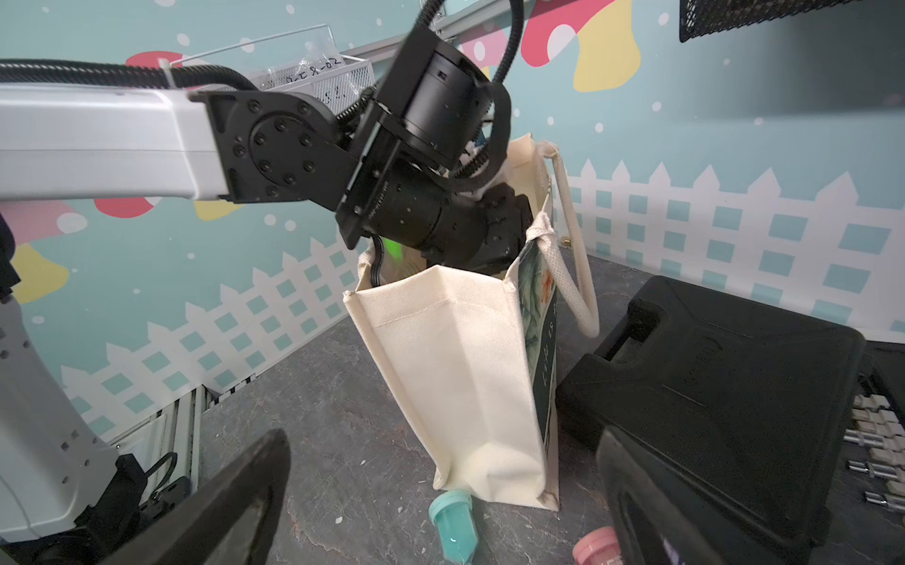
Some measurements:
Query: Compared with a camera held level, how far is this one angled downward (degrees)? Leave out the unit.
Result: 33
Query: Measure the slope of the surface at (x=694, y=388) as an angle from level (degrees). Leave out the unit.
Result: 1
